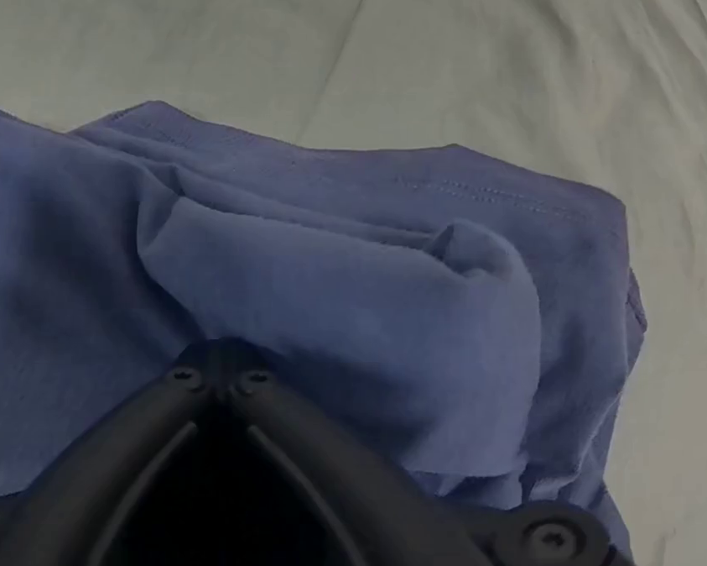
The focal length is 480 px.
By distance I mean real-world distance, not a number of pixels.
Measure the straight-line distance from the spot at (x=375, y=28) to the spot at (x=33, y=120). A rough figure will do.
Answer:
6 in
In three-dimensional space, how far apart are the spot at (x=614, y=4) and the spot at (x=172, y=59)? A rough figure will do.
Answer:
9 in
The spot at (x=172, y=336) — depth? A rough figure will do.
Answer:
5 in
